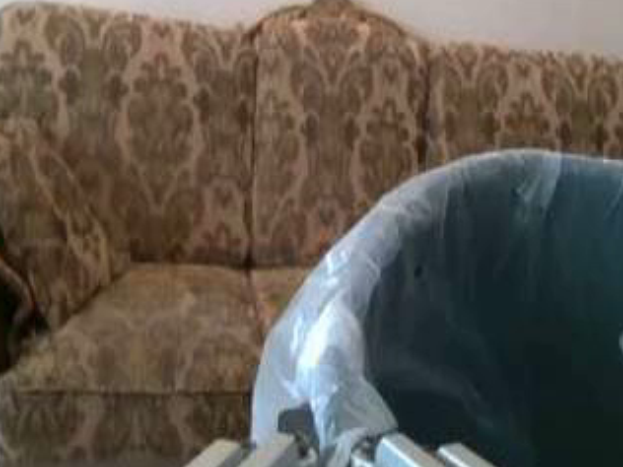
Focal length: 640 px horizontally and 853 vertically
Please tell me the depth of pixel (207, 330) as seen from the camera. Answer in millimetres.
1398 mm
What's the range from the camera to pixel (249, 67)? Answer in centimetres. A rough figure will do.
188 cm
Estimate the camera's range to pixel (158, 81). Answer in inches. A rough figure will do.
71 in
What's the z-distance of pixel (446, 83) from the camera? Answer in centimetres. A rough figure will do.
198 cm
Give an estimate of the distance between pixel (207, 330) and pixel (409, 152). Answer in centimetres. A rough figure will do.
83 cm
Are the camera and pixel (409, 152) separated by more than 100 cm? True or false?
true
